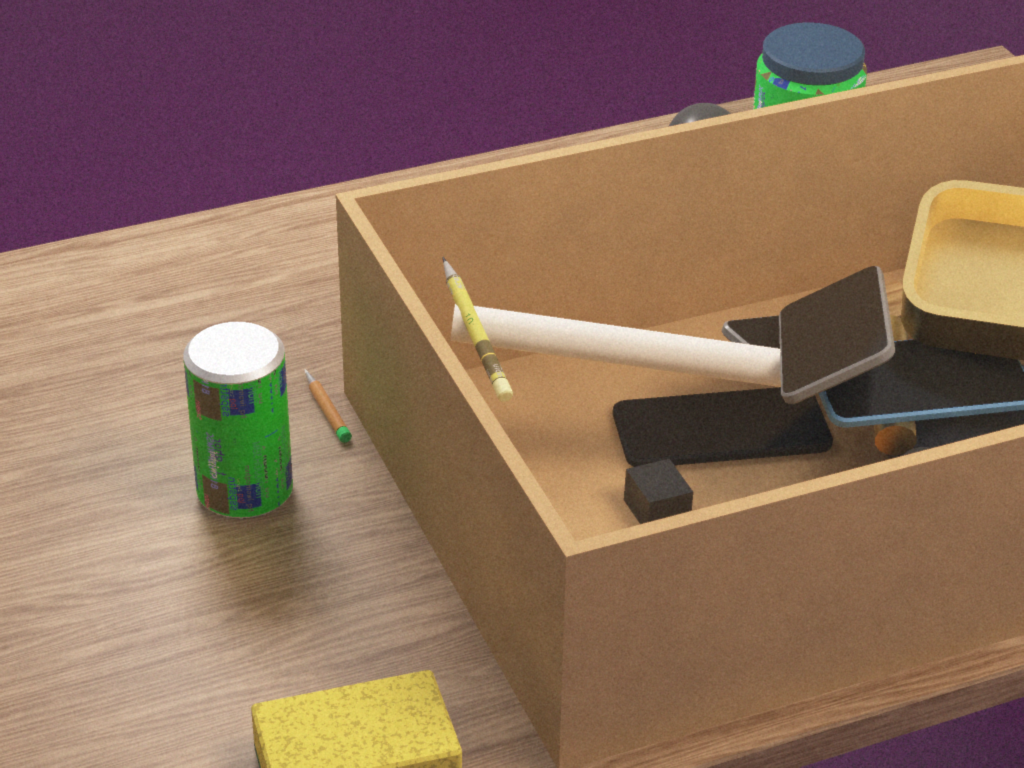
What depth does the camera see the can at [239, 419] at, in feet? 4.8 ft
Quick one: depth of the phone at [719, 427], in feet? 5.2 ft
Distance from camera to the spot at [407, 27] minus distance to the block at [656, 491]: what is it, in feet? 6.8 ft
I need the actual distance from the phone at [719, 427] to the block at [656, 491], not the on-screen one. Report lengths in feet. 0.4 ft
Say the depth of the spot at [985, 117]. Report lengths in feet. 5.6 ft
